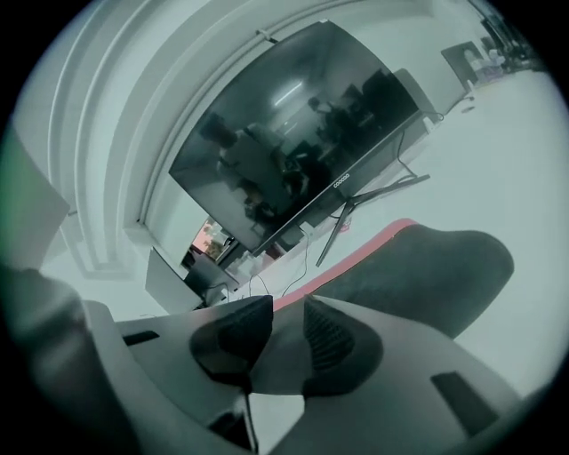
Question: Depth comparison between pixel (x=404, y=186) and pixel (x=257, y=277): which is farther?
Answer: Pixel (x=257, y=277)

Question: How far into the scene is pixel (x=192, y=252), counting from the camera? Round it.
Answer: 49 inches

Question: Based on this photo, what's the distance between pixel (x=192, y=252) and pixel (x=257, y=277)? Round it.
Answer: 43 inches

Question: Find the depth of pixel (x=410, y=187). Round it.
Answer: 10 inches

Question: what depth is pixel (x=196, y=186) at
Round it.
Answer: 13 inches

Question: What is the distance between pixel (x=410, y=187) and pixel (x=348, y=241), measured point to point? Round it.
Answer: 8 inches

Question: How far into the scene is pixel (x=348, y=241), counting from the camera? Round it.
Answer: 12 inches

